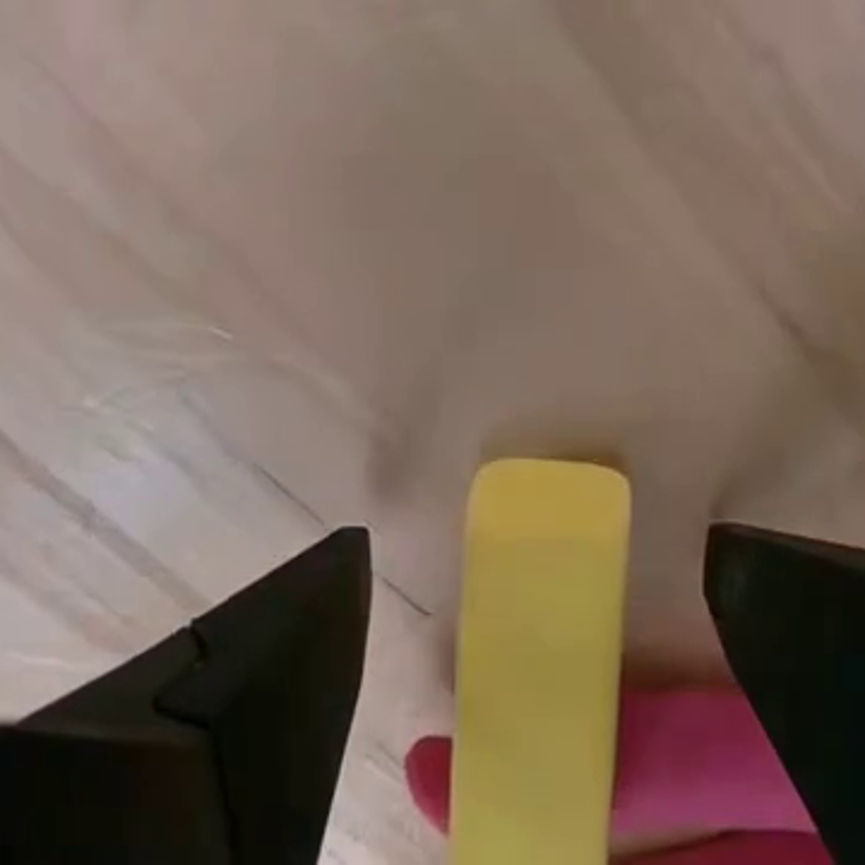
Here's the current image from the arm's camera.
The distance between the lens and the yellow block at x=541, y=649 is 10 cm.
